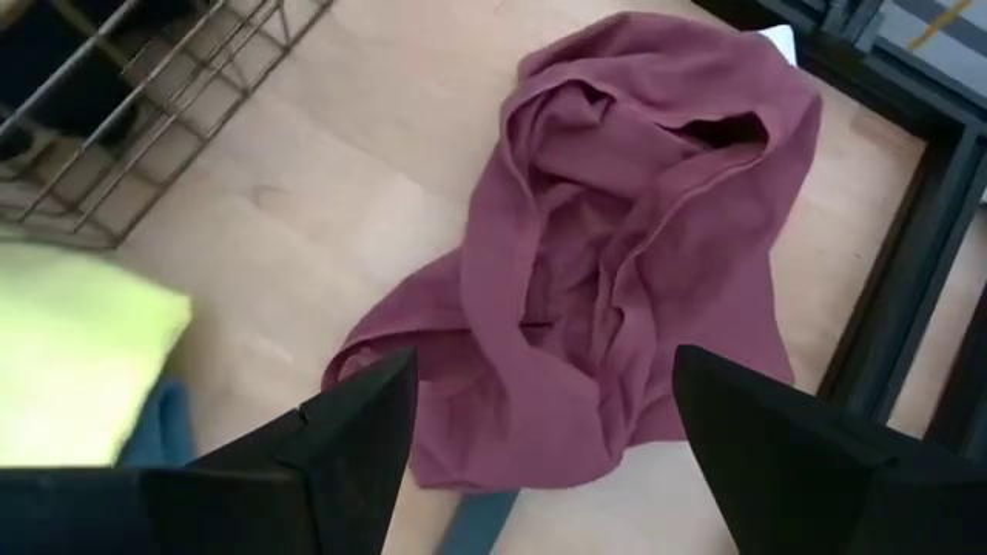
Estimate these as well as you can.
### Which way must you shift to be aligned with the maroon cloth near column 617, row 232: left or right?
Right.

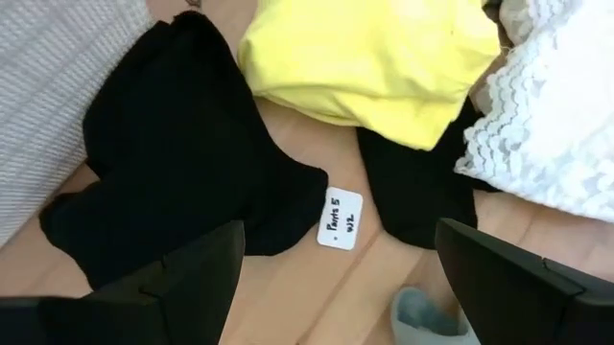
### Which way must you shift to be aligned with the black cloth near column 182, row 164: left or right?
Left.

